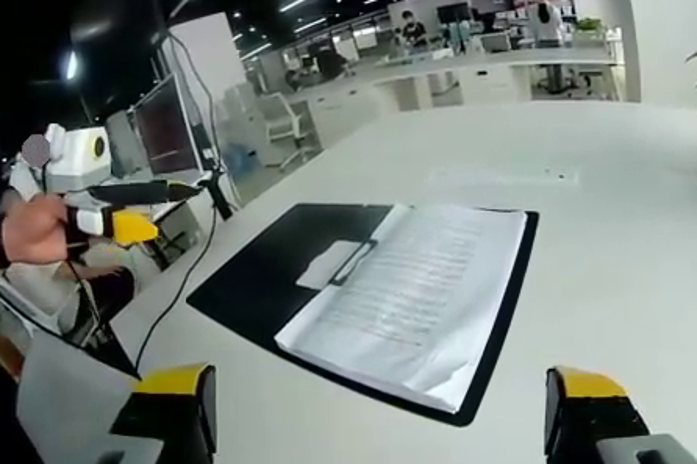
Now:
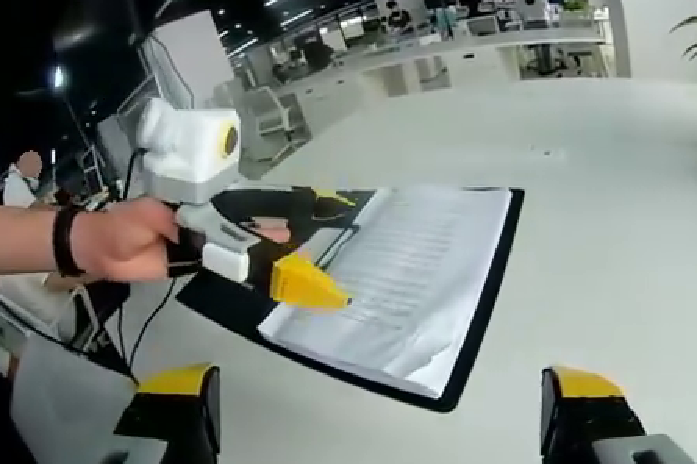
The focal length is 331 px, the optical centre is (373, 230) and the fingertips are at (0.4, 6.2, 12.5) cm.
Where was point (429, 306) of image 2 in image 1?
[448, 324]
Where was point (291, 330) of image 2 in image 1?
[309, 341]
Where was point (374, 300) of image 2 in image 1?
[393, 316]
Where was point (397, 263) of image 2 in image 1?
[416, 280]
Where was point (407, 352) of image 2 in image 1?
[426, 368]
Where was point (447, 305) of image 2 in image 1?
[465, 324]
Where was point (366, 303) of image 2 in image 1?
[385, 319]
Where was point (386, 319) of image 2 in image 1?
[406, 335]
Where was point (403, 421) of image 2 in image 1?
[420, 433]
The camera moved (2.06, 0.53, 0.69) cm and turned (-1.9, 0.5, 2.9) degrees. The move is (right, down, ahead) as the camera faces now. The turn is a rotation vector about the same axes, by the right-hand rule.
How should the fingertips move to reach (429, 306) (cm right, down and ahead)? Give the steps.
In image 1: (448, 324)
Lens distortion: too large to triangulate
Depth by eye ~ 29.9 cm
Right of the camera ~ 5.2 cm
Down from the camera ~ 7.0 cm
From the fingertips = (right, down, depth) - fingertips = (5.2, 7.0, 29.9) - (0.4, 6.2, 12.5) = (4.8, 0.8, 17.4) cm
Between the fingers? no
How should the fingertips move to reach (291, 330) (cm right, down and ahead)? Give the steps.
In image 1: (309, 341)
Lens distortion: too large to triangulate
Depth by eye ~ 33.1 cm
Right of the camera ~ -8.7 cm
Down from the camera ~ 10.6 cm
From the fingertips = (right, down, depth) - fingertips = (-8.7, 10.6, 33.1) - (0.4, 6.2, 12.5) = (-9.1, 4.4, 20.6) cm
Between the fingers? no
